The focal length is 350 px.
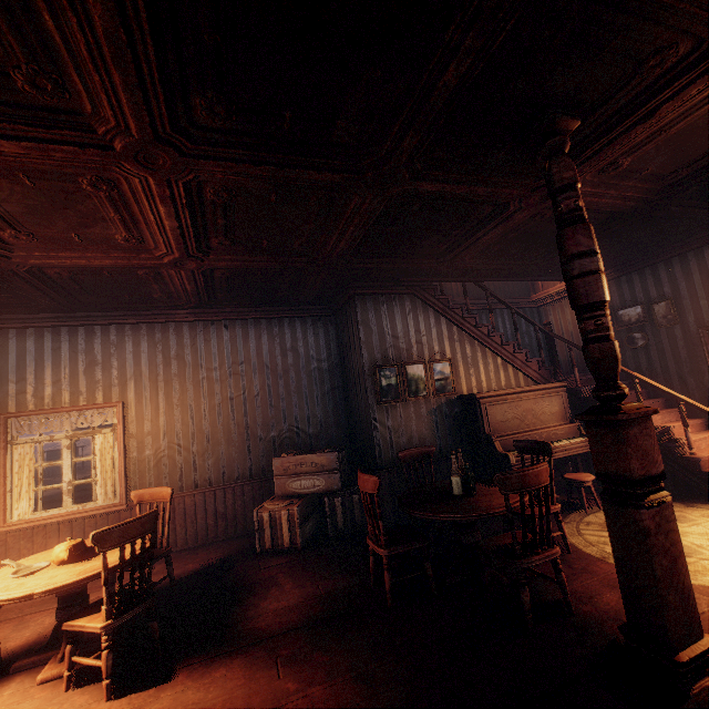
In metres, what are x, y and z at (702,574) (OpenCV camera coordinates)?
(3.16, 1.99, 3.21)

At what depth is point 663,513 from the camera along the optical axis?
2.30 m

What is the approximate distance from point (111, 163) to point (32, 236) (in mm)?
1575

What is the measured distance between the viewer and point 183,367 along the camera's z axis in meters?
6.18

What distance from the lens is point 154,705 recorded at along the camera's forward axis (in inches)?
99.9

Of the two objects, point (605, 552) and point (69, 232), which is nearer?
point (69, 232)

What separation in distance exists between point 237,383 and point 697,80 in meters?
6.52

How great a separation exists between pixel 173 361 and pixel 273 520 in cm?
317

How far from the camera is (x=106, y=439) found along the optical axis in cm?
560

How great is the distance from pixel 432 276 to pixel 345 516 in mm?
4200

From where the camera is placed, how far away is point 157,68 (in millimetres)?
2014

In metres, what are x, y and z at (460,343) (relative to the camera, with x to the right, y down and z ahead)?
(1.96, -0.19, 6.55)

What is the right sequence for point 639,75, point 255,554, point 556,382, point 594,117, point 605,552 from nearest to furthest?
point 639,75
point 594,117
point 605,552
point 255,554
point 556,382

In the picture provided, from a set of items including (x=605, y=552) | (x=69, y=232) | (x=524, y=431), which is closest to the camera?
(x=69, y=232)

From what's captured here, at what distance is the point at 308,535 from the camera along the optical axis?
5.30m

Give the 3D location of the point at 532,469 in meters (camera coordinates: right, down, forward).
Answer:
(1.49, 0.96, 2.97)

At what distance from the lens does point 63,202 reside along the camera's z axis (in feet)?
9.97

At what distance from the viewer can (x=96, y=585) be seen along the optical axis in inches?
186

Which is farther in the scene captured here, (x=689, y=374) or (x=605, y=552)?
(x=689, y=374)

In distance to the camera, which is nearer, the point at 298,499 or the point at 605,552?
the point at 605,552

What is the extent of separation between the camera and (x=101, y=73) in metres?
2.00

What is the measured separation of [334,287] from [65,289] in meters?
3.79

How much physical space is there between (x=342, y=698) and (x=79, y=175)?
4.25m
